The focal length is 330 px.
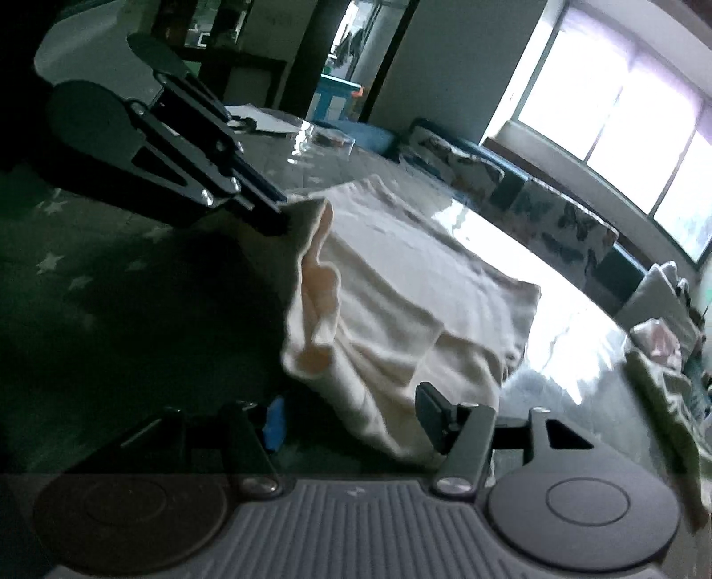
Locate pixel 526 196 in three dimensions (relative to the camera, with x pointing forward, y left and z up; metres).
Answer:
(1.541, -0.913, 0.607)

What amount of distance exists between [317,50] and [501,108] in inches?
60.15

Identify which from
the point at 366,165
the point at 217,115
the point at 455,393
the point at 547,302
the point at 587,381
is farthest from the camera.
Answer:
the point at 366,165

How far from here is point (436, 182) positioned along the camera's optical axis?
1.602 metres

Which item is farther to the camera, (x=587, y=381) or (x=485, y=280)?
(x=485, y=280)

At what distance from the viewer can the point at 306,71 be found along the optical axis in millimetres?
2185

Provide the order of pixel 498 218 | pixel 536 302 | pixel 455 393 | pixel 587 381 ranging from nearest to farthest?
pixel 455 393 → pixel 587 381 → pixel 536 302 → pixel 498 218

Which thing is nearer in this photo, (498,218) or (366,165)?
(366,165)

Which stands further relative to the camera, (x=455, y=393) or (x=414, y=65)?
(x=414, y=65)

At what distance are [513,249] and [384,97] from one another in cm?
190.6

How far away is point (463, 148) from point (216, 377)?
6.358 ft

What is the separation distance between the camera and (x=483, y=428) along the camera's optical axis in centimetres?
7.7

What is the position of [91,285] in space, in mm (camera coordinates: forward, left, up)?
(163, 172, 15)

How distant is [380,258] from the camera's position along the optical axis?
1.020 ft

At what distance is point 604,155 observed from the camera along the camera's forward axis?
1.810 metres

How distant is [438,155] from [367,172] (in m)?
1.362

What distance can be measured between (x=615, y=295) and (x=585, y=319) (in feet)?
4.909

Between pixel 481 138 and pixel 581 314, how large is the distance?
5.645 feet

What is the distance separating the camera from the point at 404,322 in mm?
229

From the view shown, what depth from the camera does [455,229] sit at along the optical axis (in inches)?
18.09

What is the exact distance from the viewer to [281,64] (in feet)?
6.849

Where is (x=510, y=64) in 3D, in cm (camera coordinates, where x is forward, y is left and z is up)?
(141.5, -91.4, 145.7)

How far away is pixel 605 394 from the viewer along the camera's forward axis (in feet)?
0.937
